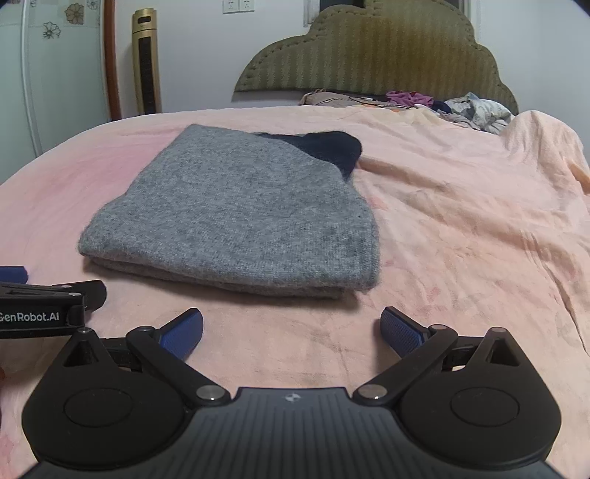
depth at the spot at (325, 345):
13.0 cm
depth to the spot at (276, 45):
122.1 cm
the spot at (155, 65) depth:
105.6 cm
